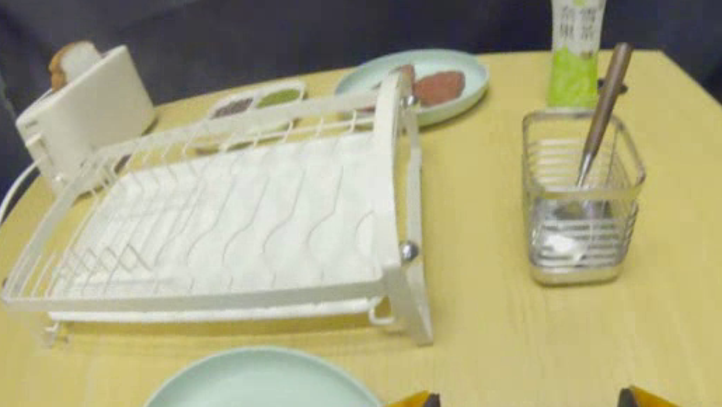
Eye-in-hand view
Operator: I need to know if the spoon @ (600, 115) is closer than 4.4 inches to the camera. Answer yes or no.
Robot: no
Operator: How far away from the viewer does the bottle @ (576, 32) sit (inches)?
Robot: 15.6
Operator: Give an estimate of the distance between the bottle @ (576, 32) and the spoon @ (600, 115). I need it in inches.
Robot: 7.8
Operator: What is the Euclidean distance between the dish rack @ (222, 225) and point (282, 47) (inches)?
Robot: 19.9
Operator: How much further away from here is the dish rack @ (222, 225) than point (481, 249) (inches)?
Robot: 3.5
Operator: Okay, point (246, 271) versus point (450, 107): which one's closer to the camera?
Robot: point (246, 271)
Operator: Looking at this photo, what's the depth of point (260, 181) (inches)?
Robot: 18.6
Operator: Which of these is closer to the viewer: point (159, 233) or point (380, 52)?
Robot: point (159, 233)
